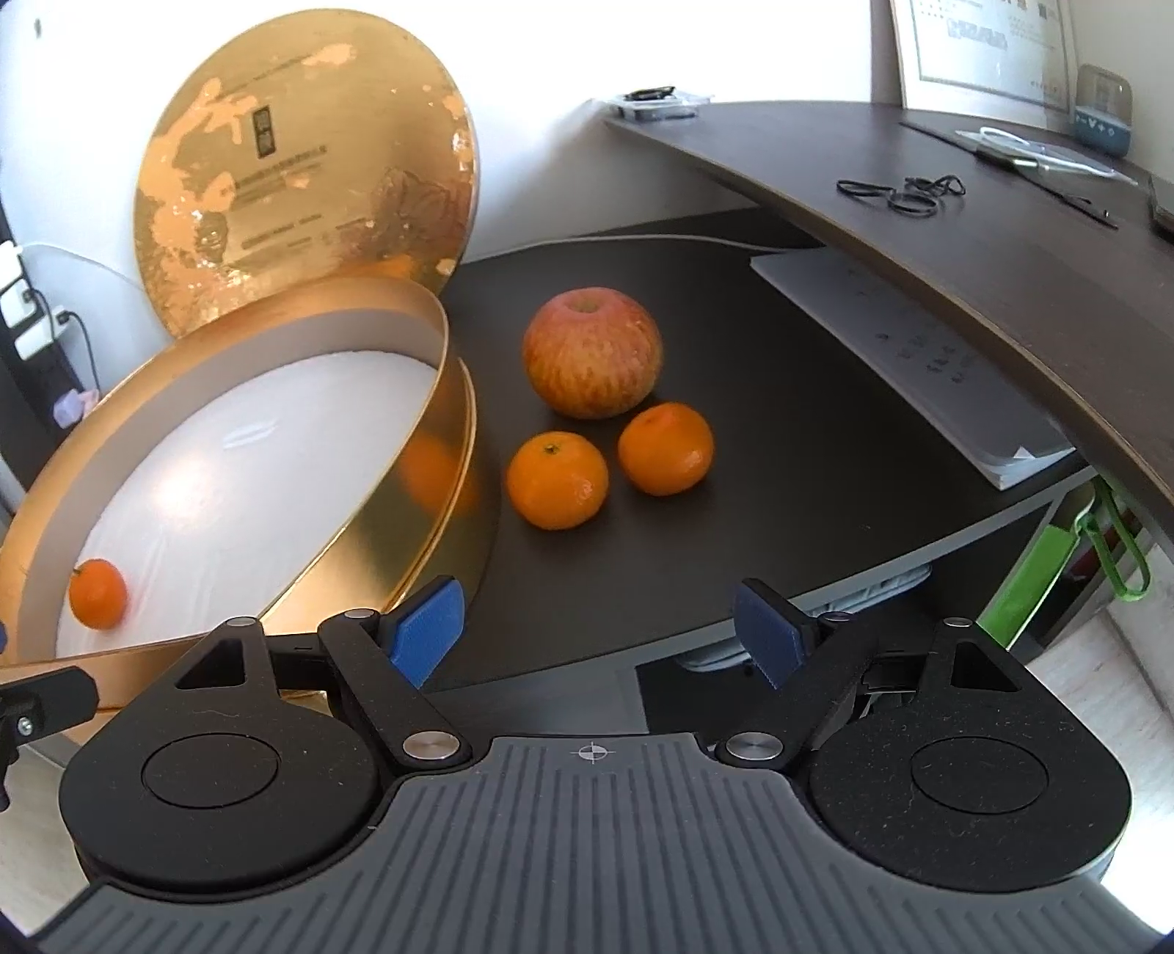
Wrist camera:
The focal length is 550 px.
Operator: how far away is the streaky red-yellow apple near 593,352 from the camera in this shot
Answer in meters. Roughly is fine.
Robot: Roughly 0.28 m.
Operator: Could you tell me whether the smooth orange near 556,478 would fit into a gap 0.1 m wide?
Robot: Yep.
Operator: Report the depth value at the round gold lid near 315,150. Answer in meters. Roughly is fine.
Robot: Roughly 0.36 m.
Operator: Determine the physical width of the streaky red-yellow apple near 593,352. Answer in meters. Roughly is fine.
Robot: Roughly 0.08 m.
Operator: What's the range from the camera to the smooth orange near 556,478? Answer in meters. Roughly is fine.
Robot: Roughly 0.25 m.
